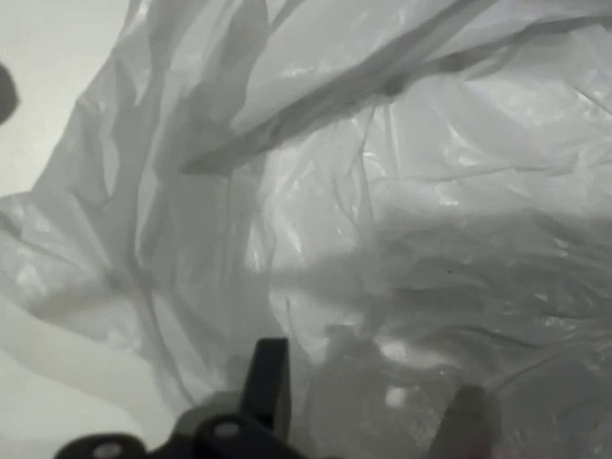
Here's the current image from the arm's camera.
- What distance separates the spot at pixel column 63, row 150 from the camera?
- 6.2 inches
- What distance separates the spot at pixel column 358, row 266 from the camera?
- 8.6 inches
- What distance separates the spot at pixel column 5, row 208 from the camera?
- 6.5 inches
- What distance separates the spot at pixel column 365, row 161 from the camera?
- 8.7 inches
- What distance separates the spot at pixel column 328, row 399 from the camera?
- 8.7 inches
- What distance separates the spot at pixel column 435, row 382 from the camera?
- 8.8 inches
